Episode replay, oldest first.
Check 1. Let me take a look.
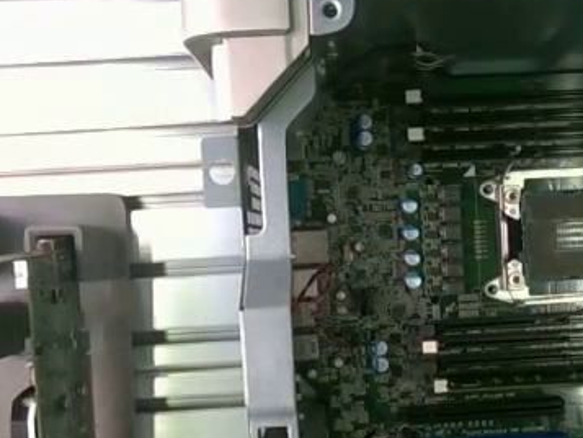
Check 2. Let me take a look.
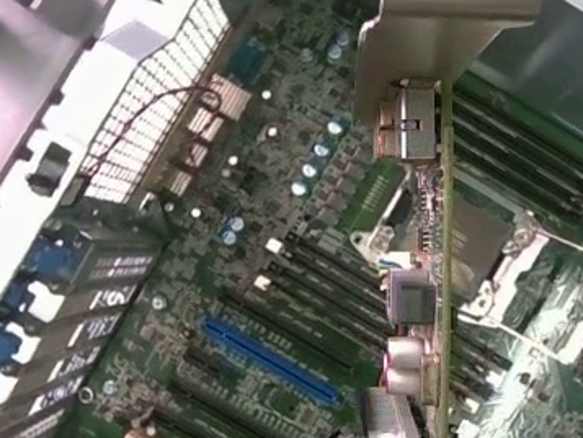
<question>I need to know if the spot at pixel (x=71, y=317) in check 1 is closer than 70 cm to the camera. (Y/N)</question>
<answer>Y</answer>
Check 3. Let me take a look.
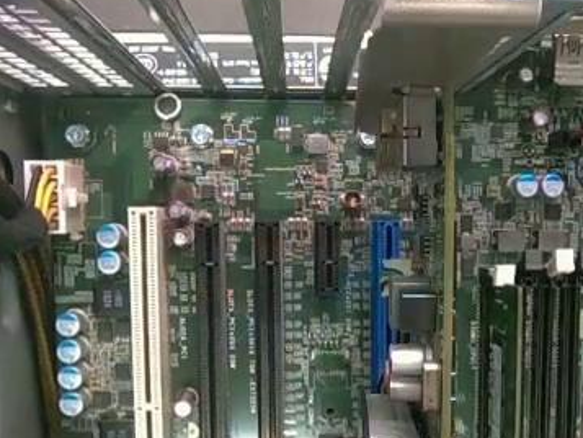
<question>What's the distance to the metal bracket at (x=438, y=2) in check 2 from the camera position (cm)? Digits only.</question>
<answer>10.2</answer>
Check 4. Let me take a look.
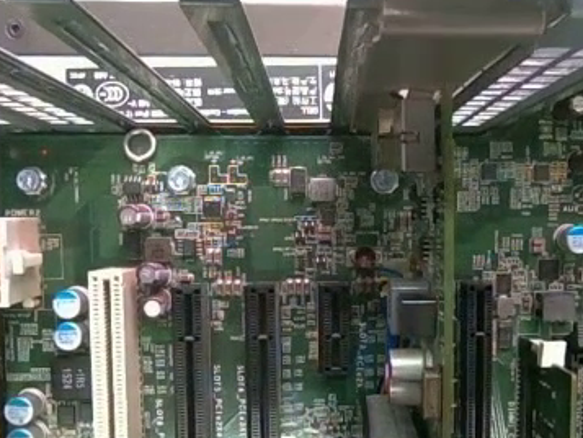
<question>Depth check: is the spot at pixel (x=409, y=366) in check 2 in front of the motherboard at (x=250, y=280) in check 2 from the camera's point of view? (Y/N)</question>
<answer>Y</answer>
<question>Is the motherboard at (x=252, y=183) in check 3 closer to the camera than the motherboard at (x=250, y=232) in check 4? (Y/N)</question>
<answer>N</answer>
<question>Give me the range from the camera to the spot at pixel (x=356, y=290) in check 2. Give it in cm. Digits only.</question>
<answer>37.7</answer>
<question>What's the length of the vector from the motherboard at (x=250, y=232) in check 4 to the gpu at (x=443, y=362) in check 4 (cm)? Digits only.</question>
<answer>8.1</answer>
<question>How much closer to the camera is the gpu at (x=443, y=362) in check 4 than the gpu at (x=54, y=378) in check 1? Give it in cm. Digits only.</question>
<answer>19.6</answer>
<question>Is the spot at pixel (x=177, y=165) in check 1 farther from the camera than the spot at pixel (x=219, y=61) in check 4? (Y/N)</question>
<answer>Y</answer>
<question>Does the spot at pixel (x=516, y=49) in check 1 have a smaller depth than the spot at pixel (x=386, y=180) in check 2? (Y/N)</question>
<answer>Y</answer>
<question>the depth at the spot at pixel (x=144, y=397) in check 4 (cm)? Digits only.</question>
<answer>18.7</answer>
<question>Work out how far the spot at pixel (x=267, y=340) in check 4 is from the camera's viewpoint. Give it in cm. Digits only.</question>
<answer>18.5</answer>
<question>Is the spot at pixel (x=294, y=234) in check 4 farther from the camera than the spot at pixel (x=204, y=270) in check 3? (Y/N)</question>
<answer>N</answer>
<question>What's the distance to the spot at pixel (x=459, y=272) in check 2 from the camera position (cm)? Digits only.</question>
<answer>37.1</answer>
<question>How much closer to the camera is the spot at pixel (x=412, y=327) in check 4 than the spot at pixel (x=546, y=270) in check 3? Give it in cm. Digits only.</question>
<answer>8.1</answer>
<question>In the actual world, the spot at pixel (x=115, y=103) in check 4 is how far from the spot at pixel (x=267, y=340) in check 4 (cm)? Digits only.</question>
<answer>7.6</answer>
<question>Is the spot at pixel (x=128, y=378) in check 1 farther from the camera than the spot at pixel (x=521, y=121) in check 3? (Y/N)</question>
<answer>Y</answer>
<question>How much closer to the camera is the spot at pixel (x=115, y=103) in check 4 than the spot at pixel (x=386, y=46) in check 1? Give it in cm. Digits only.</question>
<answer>13.1</answer>
